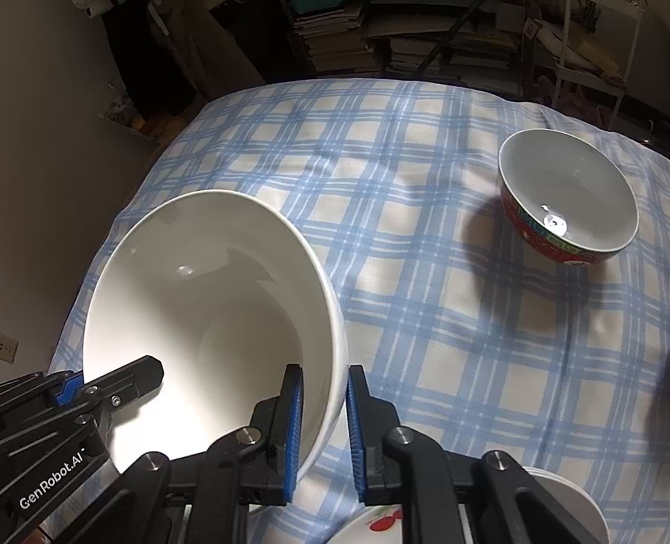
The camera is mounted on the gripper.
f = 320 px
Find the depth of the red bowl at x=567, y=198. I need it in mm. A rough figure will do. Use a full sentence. The red bowl at x=567, y=198 appears at a camera distance of 200 millimeters.
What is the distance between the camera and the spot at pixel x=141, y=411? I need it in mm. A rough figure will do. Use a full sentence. The distance from the camera to the spot at pixel x=141, y=411 is 134 millimeters.
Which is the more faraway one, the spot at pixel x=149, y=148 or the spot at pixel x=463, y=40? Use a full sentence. Seen from the camera, of the spot at pixel x=149, y=148 and the spot at pixel x=463, y=40 the further one is the spot at pixel x=149, y=148.
